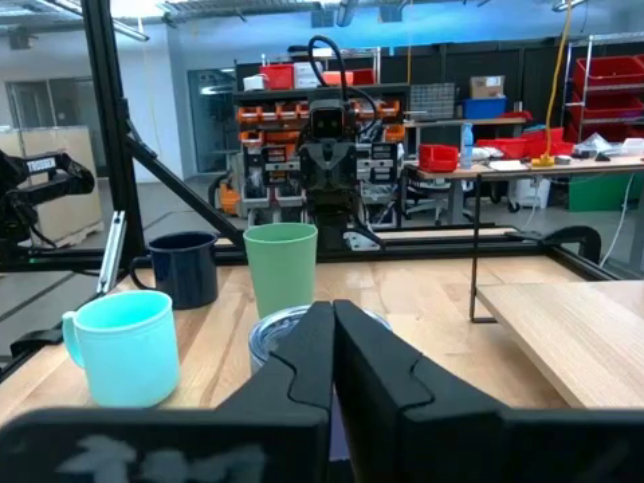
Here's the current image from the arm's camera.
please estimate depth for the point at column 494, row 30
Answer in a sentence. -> In camera coordinates, the point at column 494, row 30 has a depth of 181.4 in.
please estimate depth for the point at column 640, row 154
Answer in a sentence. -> In camera coordinates, the point at column 640, row 154 has a depth of 99.7 in.
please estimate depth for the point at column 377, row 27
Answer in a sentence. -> In camera coordinates, the point at column 377, row 27 has a depth of 182.5 in.
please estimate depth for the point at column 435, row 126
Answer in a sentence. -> In camera coordinates, the point at column 435, row 126 has a depth of 172.9 in.
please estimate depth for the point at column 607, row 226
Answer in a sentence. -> In camera coordinates, the point at column 607, row 226 has a depth of 140.9 in.
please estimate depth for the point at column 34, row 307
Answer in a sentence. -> In camera coordinates, the point at column 34, row 307 has a depth of 104.7 in.
